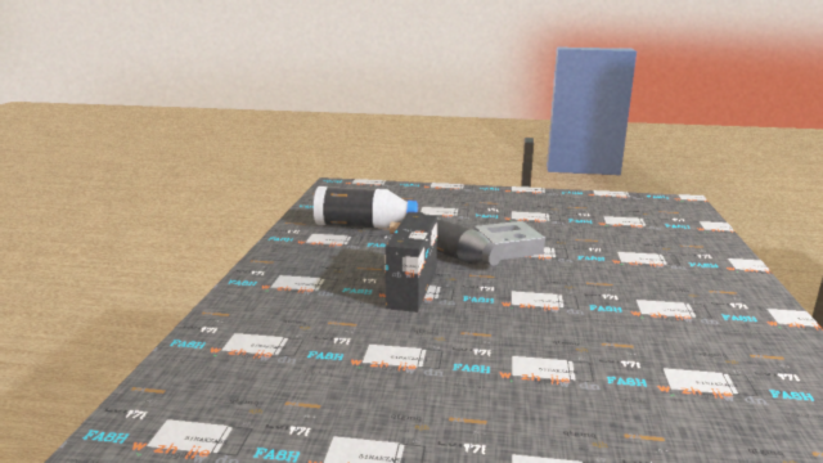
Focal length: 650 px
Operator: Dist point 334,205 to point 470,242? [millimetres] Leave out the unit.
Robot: 242
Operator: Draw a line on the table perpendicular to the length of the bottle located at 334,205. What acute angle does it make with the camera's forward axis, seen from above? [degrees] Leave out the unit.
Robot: 8
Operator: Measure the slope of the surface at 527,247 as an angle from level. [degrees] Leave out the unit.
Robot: 90
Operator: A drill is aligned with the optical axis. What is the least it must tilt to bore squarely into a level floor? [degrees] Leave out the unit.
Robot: 69
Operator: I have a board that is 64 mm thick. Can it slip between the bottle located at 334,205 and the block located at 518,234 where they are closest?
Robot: Yes.
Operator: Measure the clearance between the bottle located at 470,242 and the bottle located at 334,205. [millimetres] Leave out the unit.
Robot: 56
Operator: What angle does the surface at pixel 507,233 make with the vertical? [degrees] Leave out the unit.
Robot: 86
